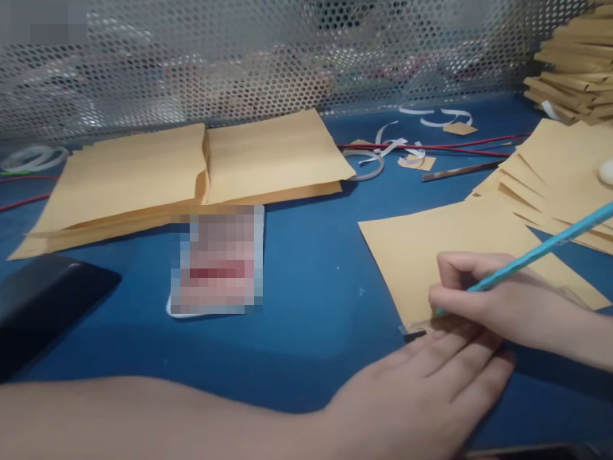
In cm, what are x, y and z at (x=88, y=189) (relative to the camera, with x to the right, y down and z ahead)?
(-29.1, -7.4, 40.0)

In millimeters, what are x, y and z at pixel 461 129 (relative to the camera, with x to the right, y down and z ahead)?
(259, -227, 388)

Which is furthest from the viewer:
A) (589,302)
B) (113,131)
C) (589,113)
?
(113,131)

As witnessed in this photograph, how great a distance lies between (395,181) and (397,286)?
0.195m

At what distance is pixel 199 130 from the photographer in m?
0.485

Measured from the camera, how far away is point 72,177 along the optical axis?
43.4cm

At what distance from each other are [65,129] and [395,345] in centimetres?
75.0

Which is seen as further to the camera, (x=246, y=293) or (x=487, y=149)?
(x=487, y=149)

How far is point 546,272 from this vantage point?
213mm

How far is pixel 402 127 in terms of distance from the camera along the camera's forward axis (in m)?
0.422

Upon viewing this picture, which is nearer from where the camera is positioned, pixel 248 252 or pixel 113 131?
pixel 248 252

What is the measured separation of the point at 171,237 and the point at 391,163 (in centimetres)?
30.7

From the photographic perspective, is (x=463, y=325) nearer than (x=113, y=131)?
Yes

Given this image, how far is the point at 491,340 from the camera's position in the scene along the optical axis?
18.3cm

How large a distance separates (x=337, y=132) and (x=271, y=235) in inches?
11.54

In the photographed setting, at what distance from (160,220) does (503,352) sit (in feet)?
1.169

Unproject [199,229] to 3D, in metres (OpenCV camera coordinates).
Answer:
(-0.112, -0.002, 0.297)

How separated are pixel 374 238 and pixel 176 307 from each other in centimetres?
20.7

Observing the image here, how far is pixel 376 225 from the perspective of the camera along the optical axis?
27.5 centimetres

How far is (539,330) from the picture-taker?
0.481 ft

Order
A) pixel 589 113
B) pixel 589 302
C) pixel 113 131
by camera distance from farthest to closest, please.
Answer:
1. pixel 113 131
2. pixel 589 113
3. pixel 589 302

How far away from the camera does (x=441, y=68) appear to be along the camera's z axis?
458 mm

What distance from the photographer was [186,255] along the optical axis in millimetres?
297
